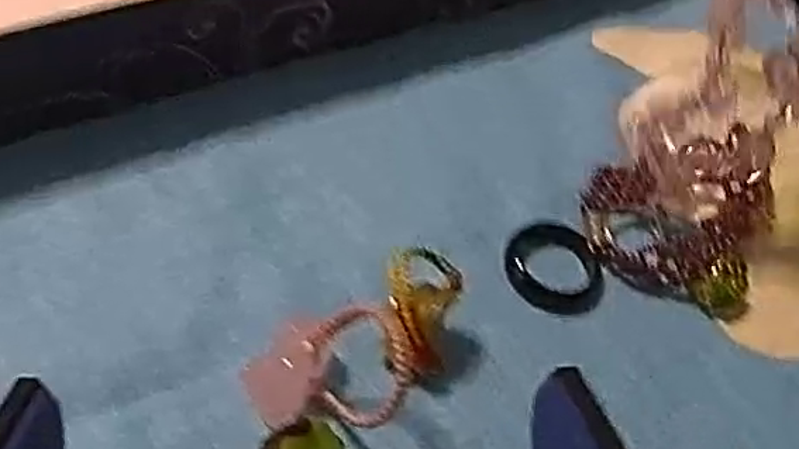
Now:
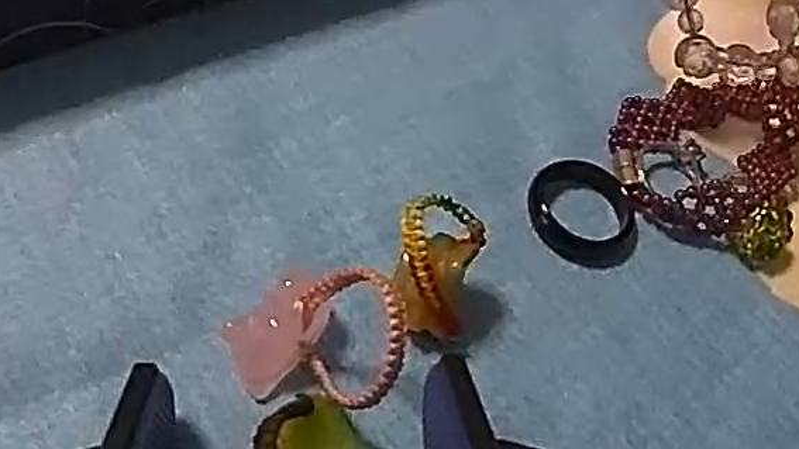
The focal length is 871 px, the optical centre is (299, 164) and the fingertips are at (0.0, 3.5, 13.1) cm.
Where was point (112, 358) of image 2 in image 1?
[130, 385]
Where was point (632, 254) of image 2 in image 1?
[598, 303]
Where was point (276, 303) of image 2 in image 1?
[286, 341]
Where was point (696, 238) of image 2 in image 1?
[659, 290]
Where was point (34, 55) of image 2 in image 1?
[62, 122]
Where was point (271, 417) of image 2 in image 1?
[273, 437]
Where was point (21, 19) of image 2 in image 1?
[50, 89]
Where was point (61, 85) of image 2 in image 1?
[86, 149]
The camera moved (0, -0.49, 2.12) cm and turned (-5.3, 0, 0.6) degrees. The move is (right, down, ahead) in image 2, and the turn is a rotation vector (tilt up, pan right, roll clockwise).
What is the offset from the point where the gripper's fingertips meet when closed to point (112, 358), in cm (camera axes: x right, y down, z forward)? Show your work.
Same point in image 1: (130, 385)
Lens distortion: small
Without the rotation = (130, 385) rotated by (5.3, 0, -0.6) degrees = (135, 303)
Parallax in y = 303 - 358 = -55 px
Pixels from centre = 303 - 164 = 139 px
Depth = (focal length * move down - pixels from centre * move ahead) / parallax = (871 * (-0.49) - 139 * 2.12) / (-55) = (-426.79 - 294.68) / (-55) = -721.47 / (-55) = 13.1 cm
Right of the camera = (x - centre x) * depth / focal length = (112 - 299) * 13.1 / 871 = -2.8 cm
Down from the camera = (y - centre y) * depth / focal length = (358 - 164) * 13.1 / 871 = 2.9 cm
Offset = (right, down, depth) - fingertips = (-2.8, 2.9, 13.1) - (0.0, 3.5, 13.1) = (-2.8, -0.6, 0.0) cm
Between the fingers? maybe
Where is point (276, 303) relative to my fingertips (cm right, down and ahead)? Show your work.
Same point in image 1: (286, 341)
Lens distortion: small
Without the rotation = (286, 341) rotated by (5.3, 0, -0.6) degrees = (288, 259)
Parallax in y = 259 - 303 = -44 px
Pixels from centre = 259 - 164 = 95 px
Depth = (focal length * move down - pixels from centre * move ahead) / parallax = (871 * (-0.49) - 95 * 2.12) / (-44) = (-426.79 - 201.4) / (-44) = -628.19 / (-44) = 14.3 cm
Right of the camera = (x - centre x) * depth / focal length = (276 - 299) * 14.3 / 871 = -0.4 cm
Down from the camera = (y - centre y) * depth / focal length = (303 - 164) * 14.3 / 871 = 2.3 cm
Offset = (right, down, depth) - fingertips = (-0.4, 2.3, 14.3) - (0.0, 3.5, 13.1) = (-0.4, -1.2, 1.2) cm
Between the fingers? no
